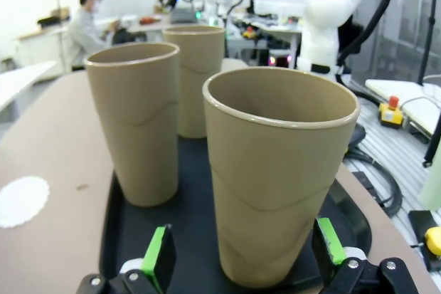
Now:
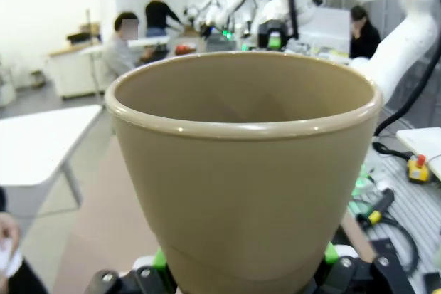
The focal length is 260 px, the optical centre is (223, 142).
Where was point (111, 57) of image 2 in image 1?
[76, 30]
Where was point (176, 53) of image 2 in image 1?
[141, 22]
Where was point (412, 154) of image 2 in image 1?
[384, 100]
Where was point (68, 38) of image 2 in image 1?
[38, 22]
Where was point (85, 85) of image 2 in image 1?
[54, 67]
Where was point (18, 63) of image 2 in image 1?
out of view
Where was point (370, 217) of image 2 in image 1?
hidden
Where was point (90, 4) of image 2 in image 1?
out of view
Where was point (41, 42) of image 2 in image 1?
[13, 28]
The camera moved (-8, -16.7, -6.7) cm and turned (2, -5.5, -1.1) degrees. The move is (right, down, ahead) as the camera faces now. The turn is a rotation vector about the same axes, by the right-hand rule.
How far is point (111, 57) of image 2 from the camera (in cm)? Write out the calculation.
Same point in image 1: (76, 30)
Lens distortion: too large to triangulate
Depth by eye ≈ 196.2 cm
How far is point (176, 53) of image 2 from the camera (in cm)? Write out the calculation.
Same point in image 1: (141, 22)
Lens distortion: too large to triangulate
Depth by eye ≈ 204.6 cm
